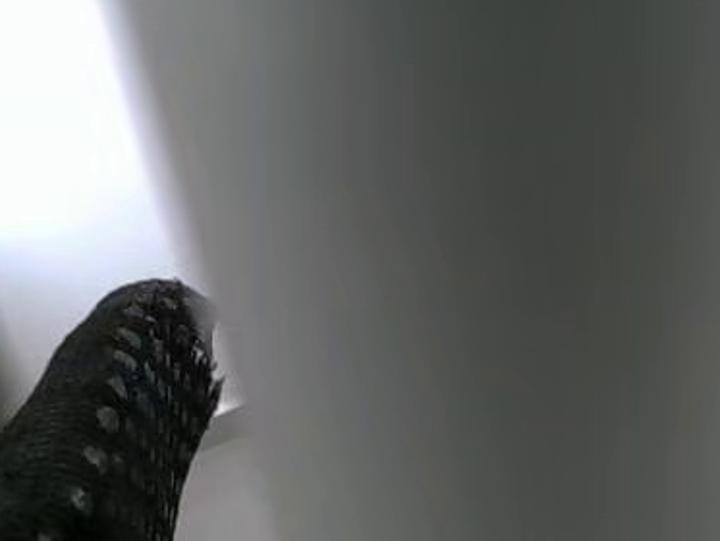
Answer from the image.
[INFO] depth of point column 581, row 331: 6 centimeters
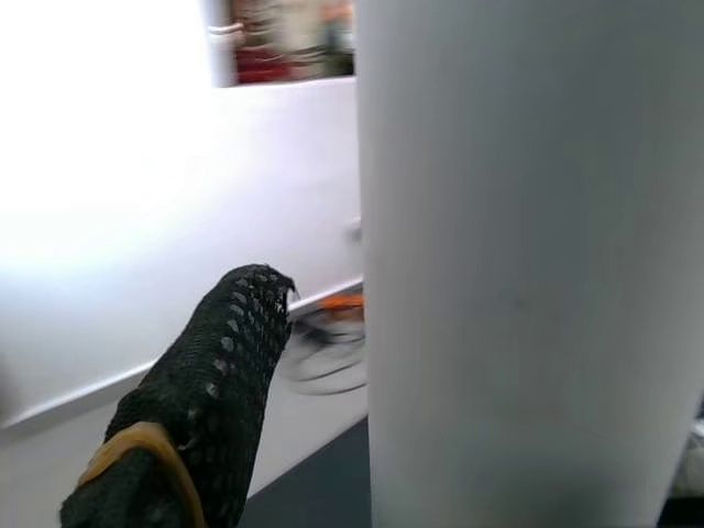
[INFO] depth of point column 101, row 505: 15 centimeters
